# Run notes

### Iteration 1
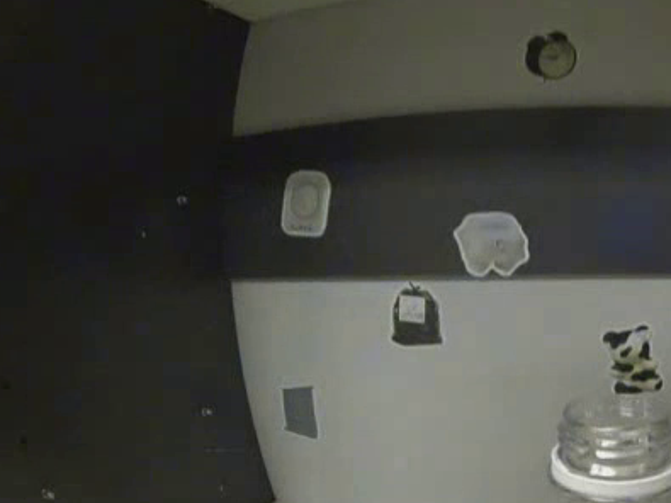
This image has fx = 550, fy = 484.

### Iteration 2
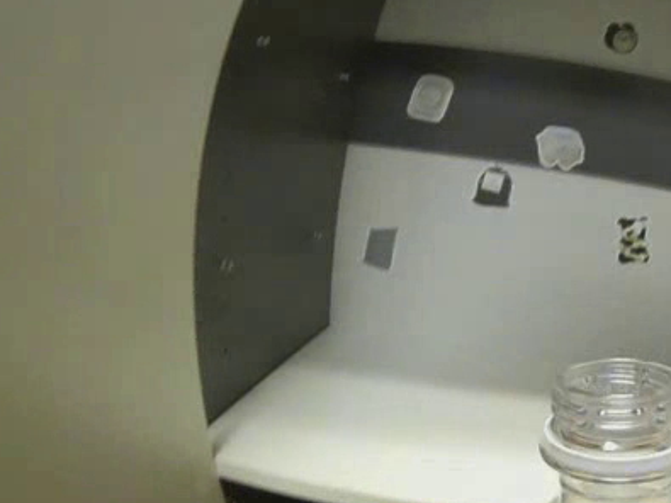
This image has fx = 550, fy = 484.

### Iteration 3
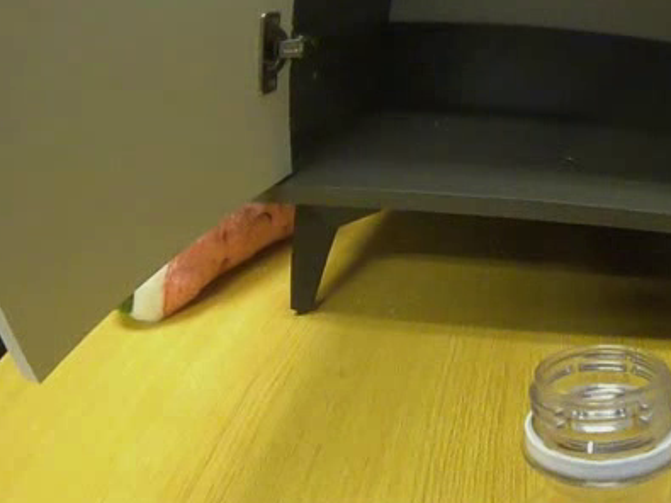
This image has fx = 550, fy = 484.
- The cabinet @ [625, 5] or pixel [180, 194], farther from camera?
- the cabinet @ [625, 5]
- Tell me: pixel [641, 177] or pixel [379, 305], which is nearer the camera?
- pixel [641, 177]
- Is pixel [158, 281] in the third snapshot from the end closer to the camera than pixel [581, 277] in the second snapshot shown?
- yes
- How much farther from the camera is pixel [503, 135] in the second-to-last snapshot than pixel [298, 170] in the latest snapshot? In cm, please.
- 8.5 cm
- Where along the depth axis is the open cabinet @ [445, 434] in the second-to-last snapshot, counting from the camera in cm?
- ~33.5 cm
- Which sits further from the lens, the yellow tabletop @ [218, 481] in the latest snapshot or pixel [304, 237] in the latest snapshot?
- pixel [304, 237] in the latest snapshot
